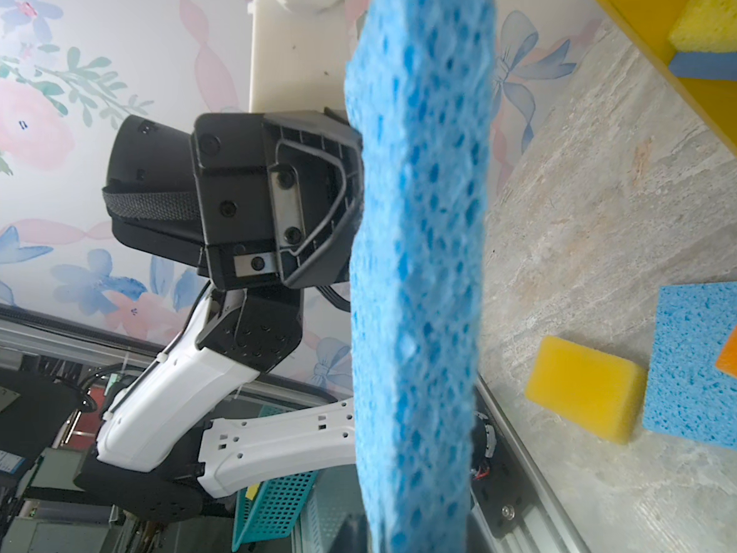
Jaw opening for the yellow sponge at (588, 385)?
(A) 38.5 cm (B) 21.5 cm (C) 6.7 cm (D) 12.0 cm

C

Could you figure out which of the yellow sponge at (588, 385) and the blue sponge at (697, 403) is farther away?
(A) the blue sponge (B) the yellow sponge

B

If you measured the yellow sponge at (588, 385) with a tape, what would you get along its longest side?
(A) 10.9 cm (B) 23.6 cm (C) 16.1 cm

A

